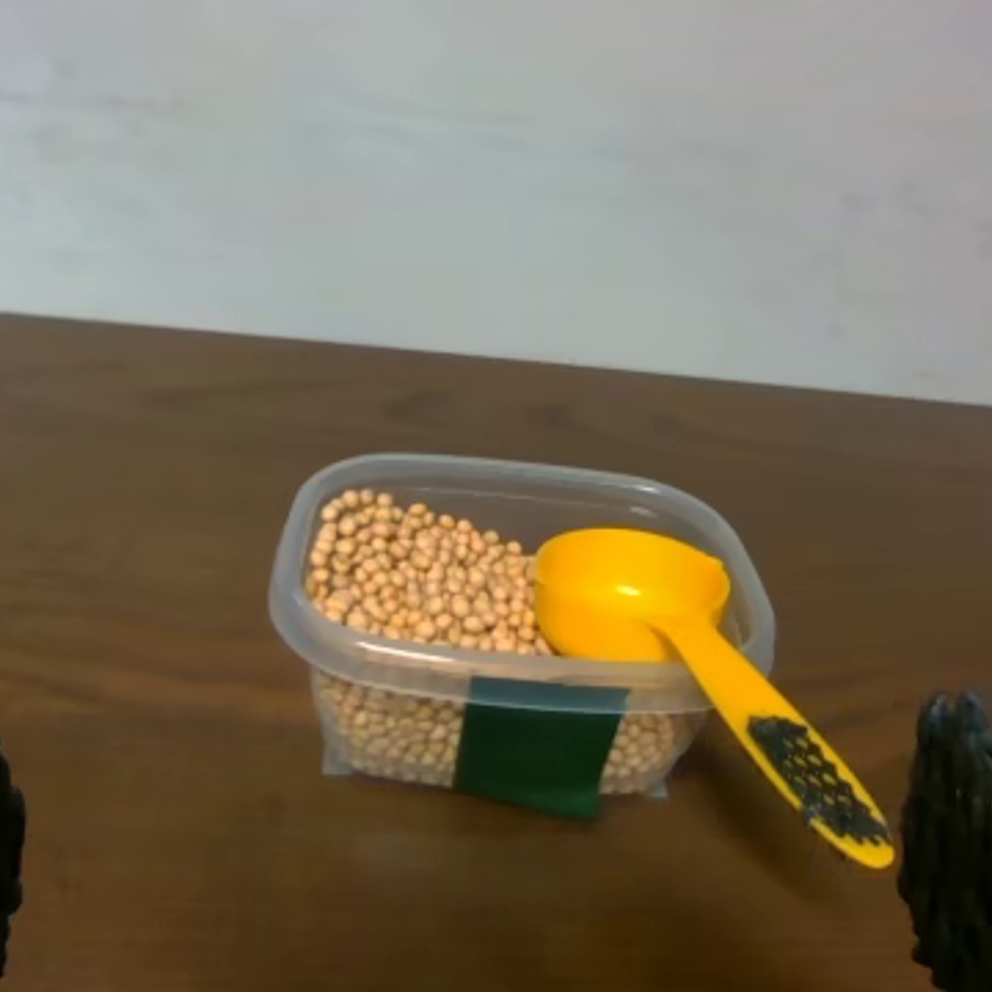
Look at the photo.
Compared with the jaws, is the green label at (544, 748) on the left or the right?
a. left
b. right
b
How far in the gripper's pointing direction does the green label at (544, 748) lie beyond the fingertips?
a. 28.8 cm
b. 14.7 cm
b
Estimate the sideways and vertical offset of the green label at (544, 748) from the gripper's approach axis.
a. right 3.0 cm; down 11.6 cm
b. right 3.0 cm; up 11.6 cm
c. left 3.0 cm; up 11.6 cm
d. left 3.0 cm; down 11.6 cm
a
